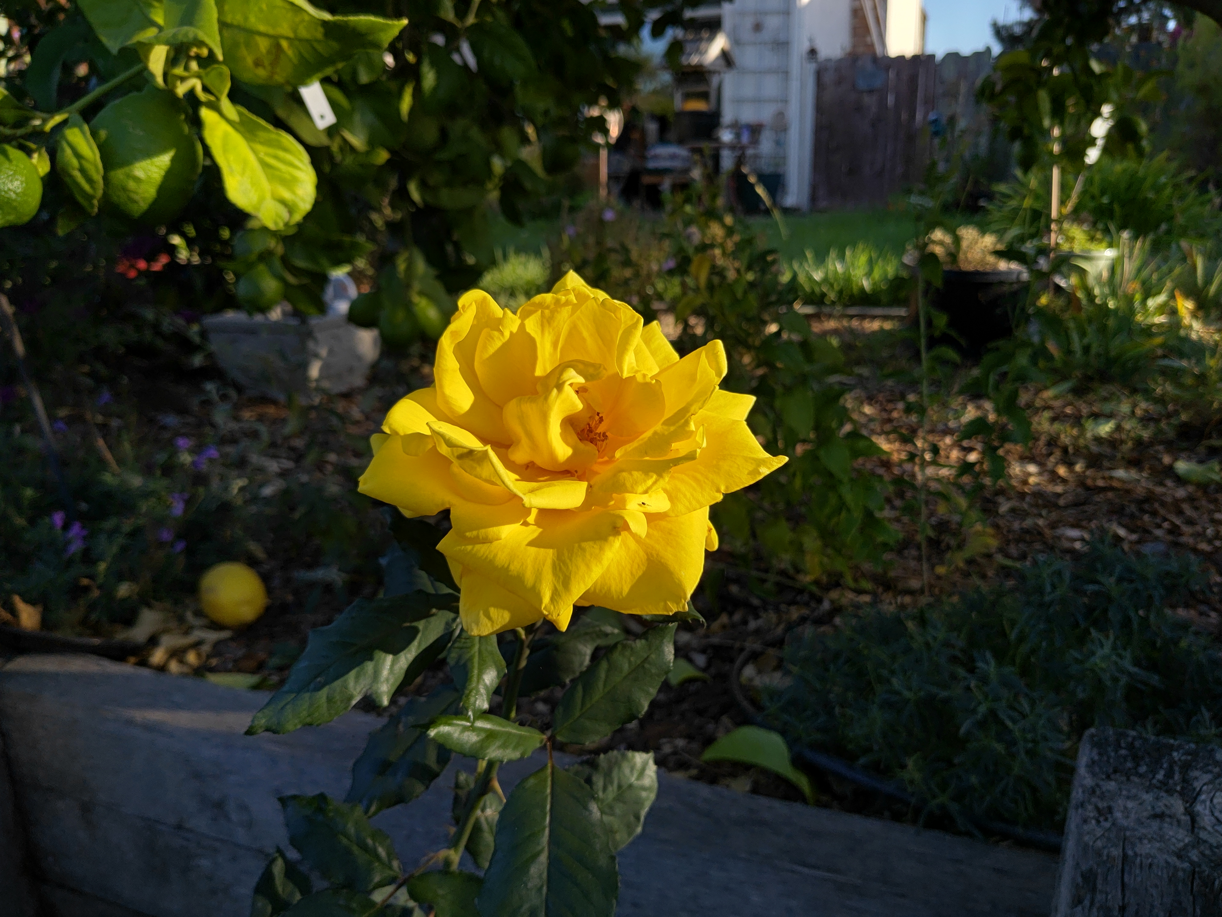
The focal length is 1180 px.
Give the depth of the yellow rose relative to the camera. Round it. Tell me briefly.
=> Roughly 0.31 m from the viewpoint.
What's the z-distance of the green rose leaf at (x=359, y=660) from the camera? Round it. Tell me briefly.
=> Close to 0.35 m.
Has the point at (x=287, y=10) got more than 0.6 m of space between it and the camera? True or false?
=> false
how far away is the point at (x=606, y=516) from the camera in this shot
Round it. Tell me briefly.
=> That's 0.30 m.
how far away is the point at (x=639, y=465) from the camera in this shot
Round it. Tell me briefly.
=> 0.30 m.
